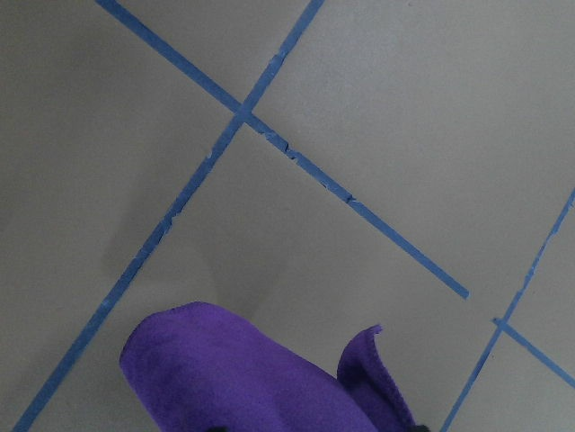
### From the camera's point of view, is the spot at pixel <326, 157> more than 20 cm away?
yes

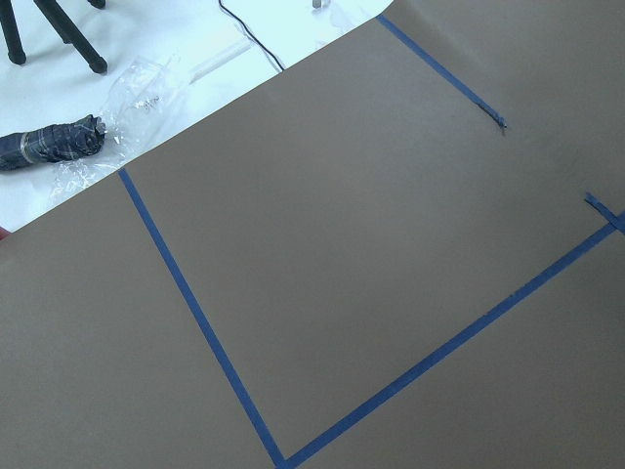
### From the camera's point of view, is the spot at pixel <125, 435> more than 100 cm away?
no

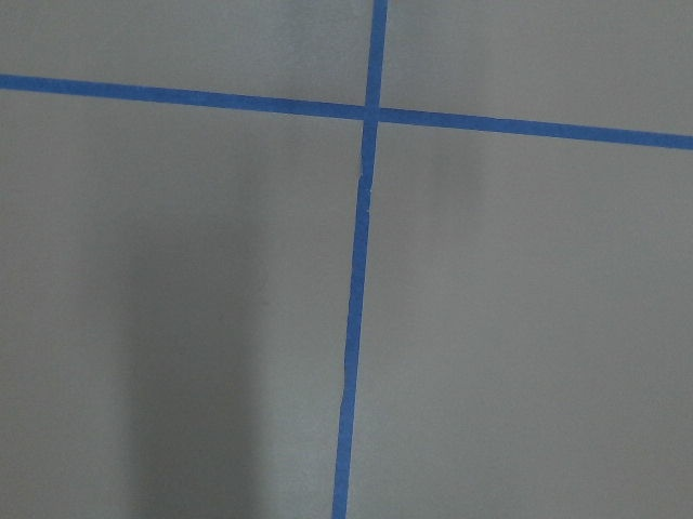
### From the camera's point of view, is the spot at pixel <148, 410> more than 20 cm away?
yes

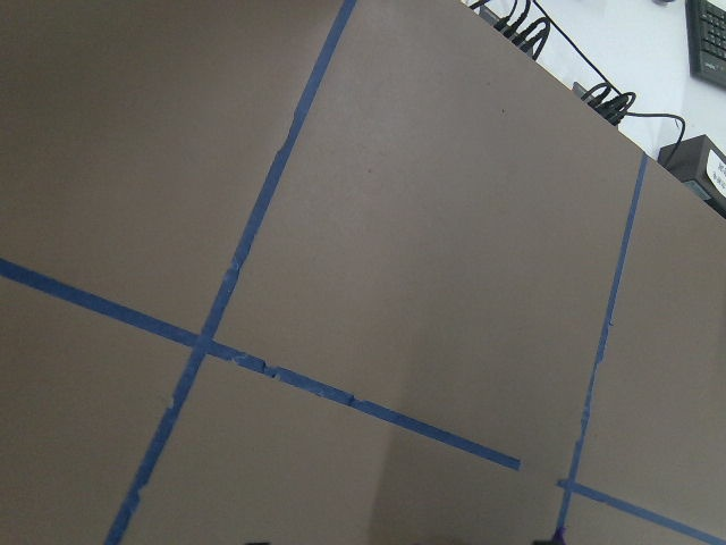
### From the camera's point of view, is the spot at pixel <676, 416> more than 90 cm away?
no

